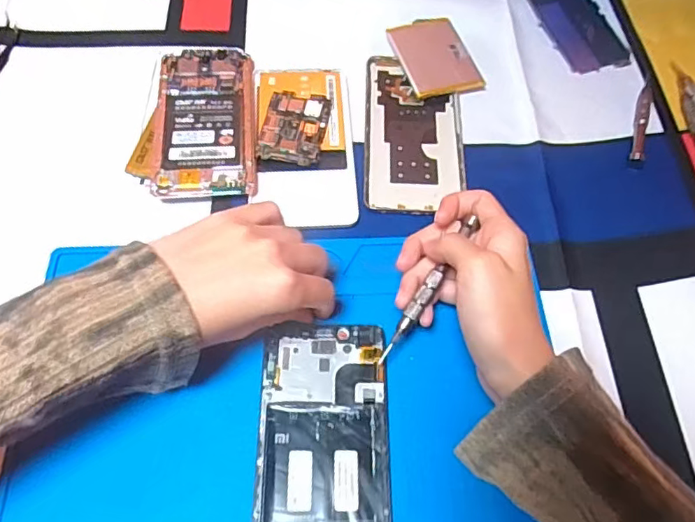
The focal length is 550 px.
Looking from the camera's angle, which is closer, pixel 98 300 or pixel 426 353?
pixel 98 300

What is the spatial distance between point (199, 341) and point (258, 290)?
0.124 ft

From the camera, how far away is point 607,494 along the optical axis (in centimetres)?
25.5

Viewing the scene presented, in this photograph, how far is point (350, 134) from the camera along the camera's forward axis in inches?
16.50

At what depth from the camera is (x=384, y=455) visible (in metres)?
0.308

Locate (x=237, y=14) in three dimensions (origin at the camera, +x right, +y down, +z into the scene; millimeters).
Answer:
(-98, -219, 486)

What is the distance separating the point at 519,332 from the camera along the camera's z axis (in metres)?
0.271

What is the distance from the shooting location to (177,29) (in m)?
0.479

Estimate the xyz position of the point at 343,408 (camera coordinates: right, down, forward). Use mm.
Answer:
(-2, 86, 320)

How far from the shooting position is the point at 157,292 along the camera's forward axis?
25.3 centimetres

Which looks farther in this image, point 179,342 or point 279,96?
point 279,96

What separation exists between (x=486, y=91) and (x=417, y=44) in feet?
0.236

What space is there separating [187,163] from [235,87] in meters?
0.080

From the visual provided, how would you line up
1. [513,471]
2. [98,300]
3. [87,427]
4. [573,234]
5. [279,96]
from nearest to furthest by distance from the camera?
[98,300], [513,471], [87,427], [573,234], [279,96]

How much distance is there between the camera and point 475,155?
425 mm

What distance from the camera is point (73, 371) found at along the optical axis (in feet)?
0.771

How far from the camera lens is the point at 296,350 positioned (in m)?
0.334

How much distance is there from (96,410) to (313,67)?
0.306m

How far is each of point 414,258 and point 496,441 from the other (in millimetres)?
115

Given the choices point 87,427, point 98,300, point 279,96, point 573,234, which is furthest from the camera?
point 279,96

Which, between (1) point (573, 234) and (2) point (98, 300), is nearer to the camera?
(2) point (98, 300)

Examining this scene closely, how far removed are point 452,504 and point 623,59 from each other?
1.300 ft

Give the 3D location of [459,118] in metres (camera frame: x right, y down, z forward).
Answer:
(0.089, -0.113, 0.434)
